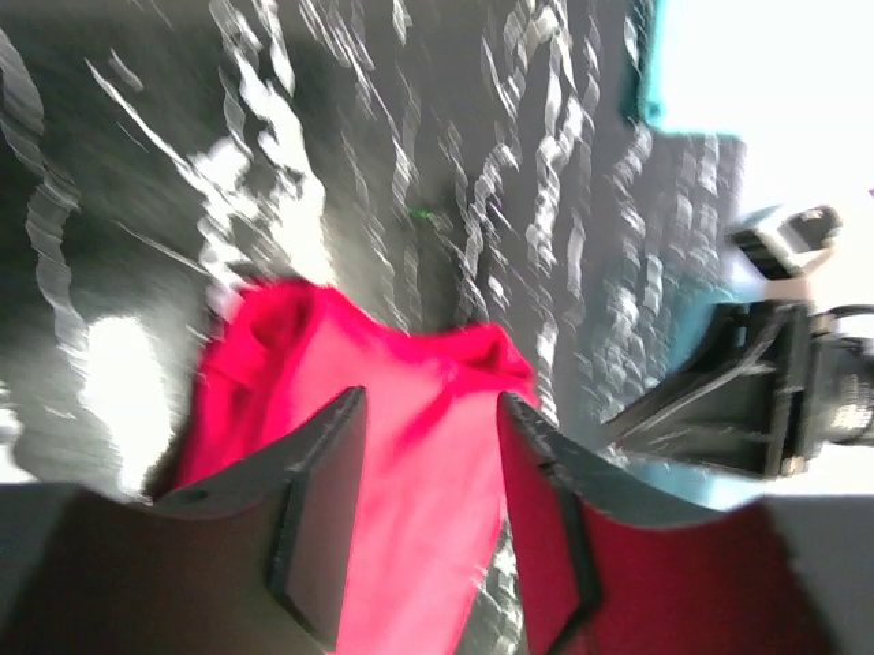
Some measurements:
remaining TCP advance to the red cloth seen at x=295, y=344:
5.4 cm.
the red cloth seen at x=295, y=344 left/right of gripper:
Left.
